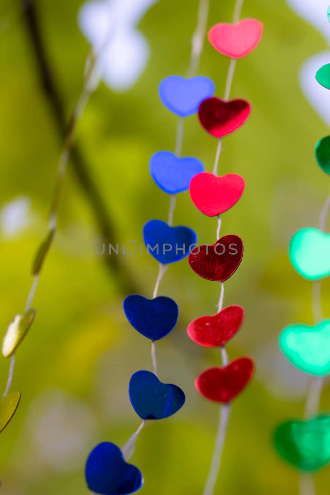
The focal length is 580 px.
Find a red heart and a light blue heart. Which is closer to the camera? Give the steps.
Red heart: at (225, 380), depth ≈ 26.9 cm
Light blue heart: at (185, 93), depth ≈ 35.3 cm
Compare the depths: 26.9 < 35.3
Closer to the camera: red heart
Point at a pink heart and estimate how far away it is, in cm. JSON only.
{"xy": [216, 192], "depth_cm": 31.2}
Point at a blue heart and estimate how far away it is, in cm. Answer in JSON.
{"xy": [154, 396], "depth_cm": 29.2}
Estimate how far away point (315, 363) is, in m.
0.278
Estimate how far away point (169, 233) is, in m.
0.337
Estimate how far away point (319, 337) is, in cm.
28.5
